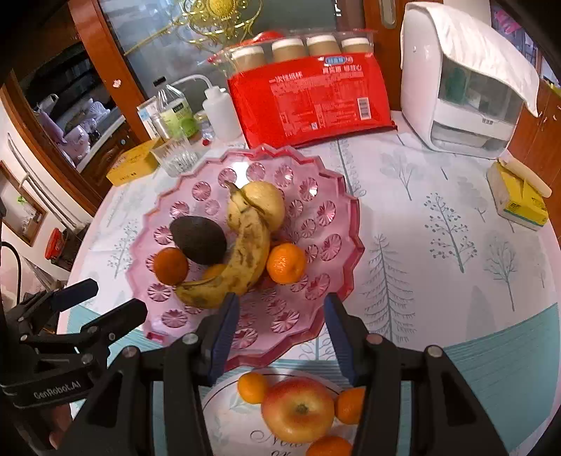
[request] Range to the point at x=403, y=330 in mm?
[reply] ~189 millimetres
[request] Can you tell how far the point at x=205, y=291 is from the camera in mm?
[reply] ~201 millimetres
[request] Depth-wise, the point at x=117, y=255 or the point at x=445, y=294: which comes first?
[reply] the point at x=445, y=294
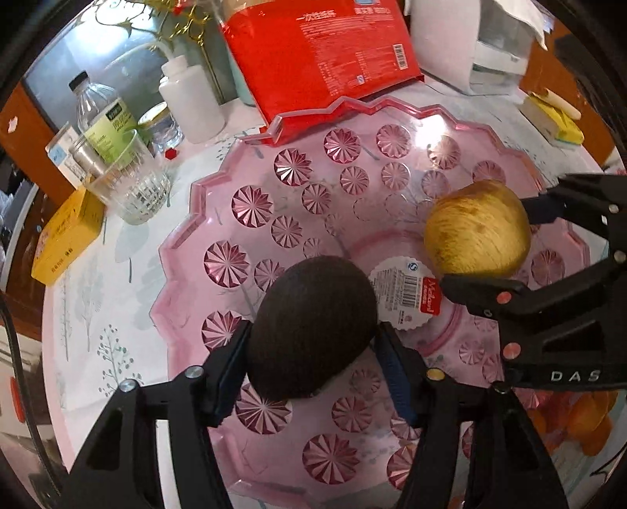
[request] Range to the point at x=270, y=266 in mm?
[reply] ~155 millimetres
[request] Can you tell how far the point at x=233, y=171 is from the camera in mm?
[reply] ~145 millimetres
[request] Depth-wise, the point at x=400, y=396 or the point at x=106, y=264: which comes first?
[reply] the point at x=400, y=396
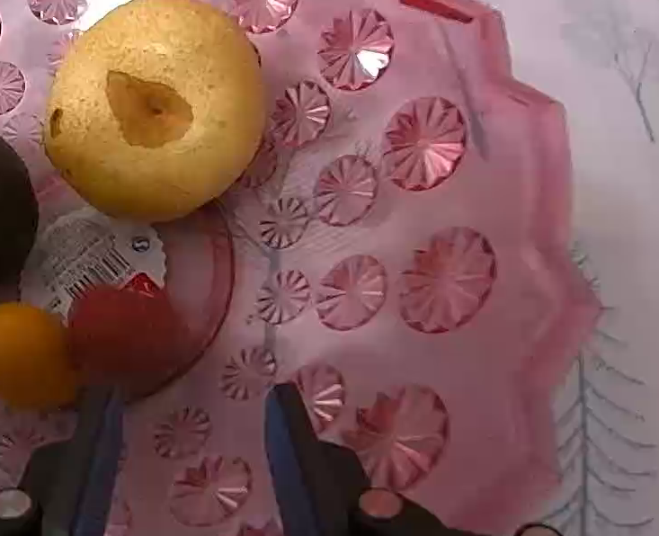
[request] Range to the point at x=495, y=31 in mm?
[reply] ~143 millimetres
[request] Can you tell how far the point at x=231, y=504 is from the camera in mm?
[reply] ~124 millimetres
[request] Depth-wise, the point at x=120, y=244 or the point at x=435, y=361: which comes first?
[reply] the point at x=435, y=361
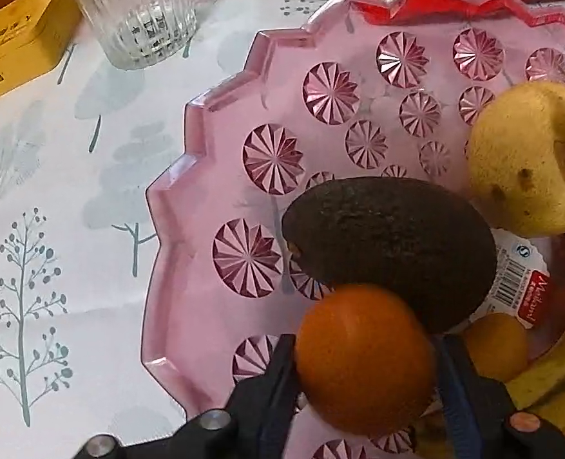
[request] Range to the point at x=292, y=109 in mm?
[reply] ~164 millimetres
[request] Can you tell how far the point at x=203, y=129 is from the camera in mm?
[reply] ~141 millimetres
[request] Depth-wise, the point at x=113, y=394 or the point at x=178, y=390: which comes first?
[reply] the point at x=178, y=390
